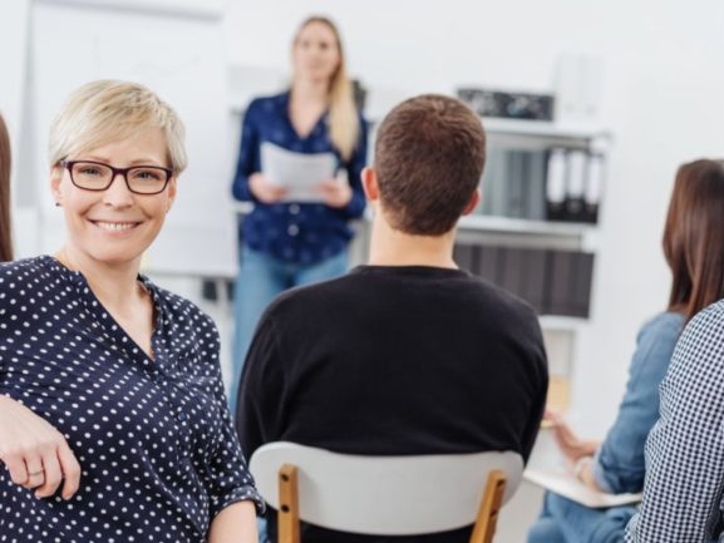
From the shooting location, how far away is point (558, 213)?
165 inches

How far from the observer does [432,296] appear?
6.12 ft

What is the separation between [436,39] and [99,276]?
132 inches

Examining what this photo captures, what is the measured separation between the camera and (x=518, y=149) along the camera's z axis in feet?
14.0

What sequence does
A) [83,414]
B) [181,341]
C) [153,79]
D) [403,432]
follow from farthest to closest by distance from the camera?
1. [153,79]
2. [403,432]
3. [181,341]
4. [83,414]

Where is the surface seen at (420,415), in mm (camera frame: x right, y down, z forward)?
(106, 260, 1819)

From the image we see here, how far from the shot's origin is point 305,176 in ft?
11.8

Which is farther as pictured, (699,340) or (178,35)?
(178,35)

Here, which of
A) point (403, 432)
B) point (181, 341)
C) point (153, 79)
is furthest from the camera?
point (153, 79)

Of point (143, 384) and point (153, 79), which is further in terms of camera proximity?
point (153, 79)

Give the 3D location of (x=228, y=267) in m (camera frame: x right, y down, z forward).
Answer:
(-0.54, -0.02, 4.11)

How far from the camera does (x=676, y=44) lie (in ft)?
14.1

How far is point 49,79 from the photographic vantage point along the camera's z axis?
3.87 metres

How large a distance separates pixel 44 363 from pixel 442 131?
0.95 m

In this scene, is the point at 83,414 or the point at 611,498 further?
the point at 611,498

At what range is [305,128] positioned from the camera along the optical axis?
3783 mm

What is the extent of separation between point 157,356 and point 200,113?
2720 mm

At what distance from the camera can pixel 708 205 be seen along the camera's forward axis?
2.09 m

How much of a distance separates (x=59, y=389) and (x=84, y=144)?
0.33 meters

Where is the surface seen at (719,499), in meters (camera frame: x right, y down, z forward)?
(0.53, 0.34, 1.49)

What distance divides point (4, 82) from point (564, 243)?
242 cm

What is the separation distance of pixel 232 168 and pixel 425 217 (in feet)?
7.57

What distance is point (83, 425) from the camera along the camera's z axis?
1.27 metres
